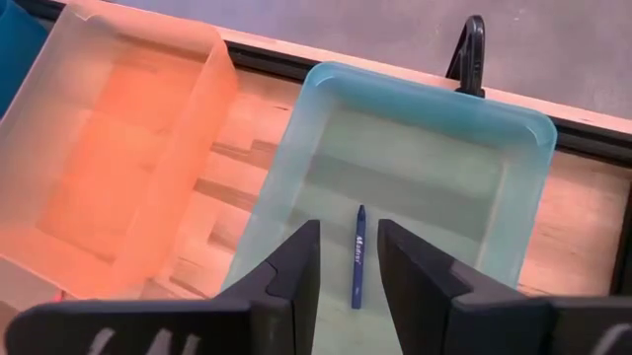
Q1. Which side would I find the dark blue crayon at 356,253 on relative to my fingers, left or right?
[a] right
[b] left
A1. a

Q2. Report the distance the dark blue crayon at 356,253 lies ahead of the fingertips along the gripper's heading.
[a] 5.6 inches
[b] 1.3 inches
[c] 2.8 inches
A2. a

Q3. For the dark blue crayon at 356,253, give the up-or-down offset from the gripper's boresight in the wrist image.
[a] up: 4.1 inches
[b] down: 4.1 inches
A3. b

